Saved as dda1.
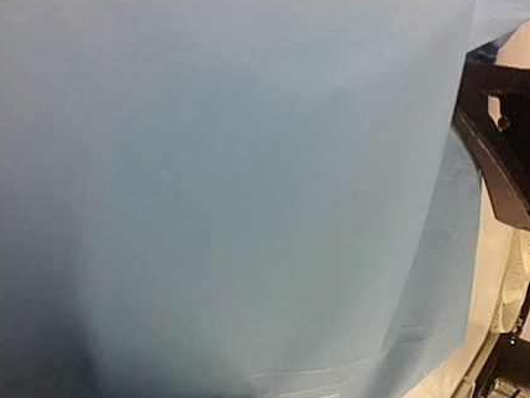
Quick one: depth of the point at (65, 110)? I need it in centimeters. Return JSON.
{"value_cm": 5.3}
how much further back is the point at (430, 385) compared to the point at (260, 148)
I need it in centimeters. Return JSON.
{"value_cm": 18.6}
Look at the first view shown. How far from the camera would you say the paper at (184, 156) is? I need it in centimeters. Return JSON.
{"value_cm": 6.7}
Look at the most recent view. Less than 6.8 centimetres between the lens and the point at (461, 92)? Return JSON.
{"value": false}
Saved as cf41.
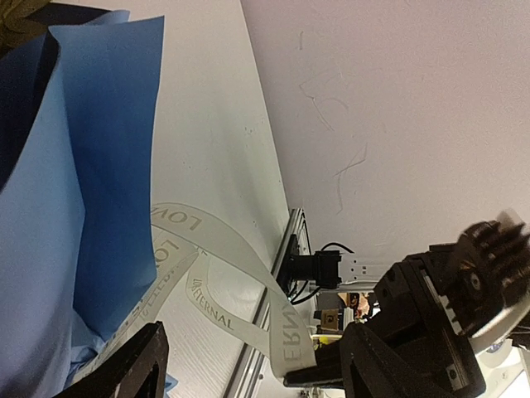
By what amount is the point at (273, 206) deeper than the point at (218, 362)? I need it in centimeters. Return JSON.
{"value_cm": 28.9}
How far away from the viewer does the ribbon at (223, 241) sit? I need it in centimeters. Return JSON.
{"value_cm": 14.7}
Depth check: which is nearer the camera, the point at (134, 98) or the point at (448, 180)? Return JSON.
{"value": "point at (134, 98)"}
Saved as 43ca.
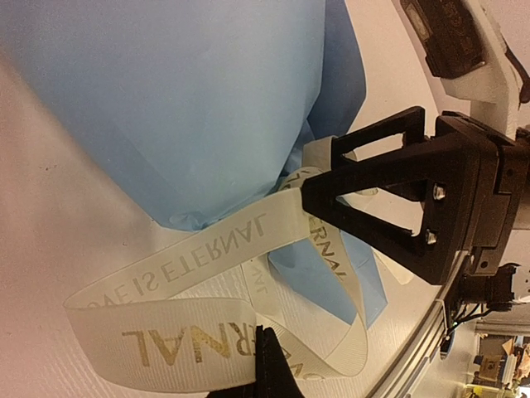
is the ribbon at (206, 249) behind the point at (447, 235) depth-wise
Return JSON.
{"value": true}
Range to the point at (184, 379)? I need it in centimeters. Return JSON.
{"value_cm": 6.3}
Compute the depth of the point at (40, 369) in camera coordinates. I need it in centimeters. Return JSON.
{"value_cm": 11.4}
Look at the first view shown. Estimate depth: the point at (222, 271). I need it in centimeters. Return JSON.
{"value_cm": 7.8}
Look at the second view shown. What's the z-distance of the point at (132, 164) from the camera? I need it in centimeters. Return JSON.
{"value_cm": 12.3}
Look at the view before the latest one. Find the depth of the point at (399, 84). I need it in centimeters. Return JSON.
{"value_cm": 56.1}
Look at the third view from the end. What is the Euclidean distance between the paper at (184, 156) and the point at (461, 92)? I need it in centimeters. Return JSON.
{"value_cm": 9.8}
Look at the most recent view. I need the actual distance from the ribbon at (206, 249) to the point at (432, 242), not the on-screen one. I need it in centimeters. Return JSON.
{"value_cm": 10.9}
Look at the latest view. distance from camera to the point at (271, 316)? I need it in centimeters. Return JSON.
{"value_cm": 20.7}
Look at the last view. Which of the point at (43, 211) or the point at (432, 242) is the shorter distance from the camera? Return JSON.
{"value": "point at (432, 242)"}
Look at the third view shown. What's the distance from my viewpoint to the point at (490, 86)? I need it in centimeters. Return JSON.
{"value_cm": 9.1}
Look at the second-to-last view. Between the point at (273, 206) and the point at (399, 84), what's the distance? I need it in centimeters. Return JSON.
{"value_cm": 41.2}
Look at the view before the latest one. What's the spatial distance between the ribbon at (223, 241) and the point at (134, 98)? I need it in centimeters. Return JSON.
{"value_cm": 8.6}
